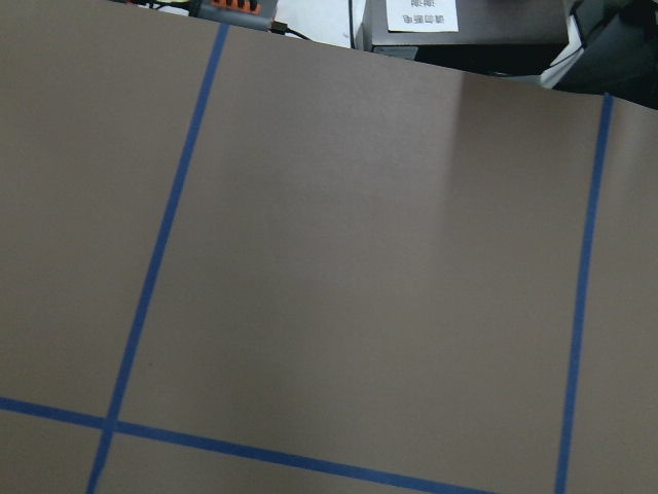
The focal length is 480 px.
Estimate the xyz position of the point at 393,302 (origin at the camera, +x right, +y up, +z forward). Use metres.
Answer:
(0.059, -0.053, 0.443)

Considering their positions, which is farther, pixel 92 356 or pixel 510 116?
pixel 510 116

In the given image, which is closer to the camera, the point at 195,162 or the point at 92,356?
the point at 92,356

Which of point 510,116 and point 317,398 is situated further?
point 510,116

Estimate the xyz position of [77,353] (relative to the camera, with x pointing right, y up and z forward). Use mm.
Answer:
(-225, -96, 423)

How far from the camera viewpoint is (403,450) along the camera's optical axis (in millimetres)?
420

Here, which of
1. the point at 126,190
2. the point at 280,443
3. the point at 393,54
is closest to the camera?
the point at 280,443

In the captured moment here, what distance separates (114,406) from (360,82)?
381mm

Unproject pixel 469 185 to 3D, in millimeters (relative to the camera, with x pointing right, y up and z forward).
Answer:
(136, 58, 466)

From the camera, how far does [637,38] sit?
0.571 m

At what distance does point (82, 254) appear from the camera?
1.441 feet

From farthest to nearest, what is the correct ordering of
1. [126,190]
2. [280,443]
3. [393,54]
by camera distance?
[393,54], [126,190], [280,443]

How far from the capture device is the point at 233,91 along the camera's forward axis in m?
0.474

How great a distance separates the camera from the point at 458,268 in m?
0.451

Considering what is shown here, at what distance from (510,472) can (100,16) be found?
589 millimetres

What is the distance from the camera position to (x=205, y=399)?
42.1 centimetres

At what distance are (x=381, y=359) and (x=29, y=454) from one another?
0.316 m

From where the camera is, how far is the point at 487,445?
42.4 cm

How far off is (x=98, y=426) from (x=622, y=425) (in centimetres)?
46.9

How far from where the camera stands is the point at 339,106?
47.5cm

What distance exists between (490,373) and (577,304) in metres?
0.107

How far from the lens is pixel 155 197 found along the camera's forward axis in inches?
17.77

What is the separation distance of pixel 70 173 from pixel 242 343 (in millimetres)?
230
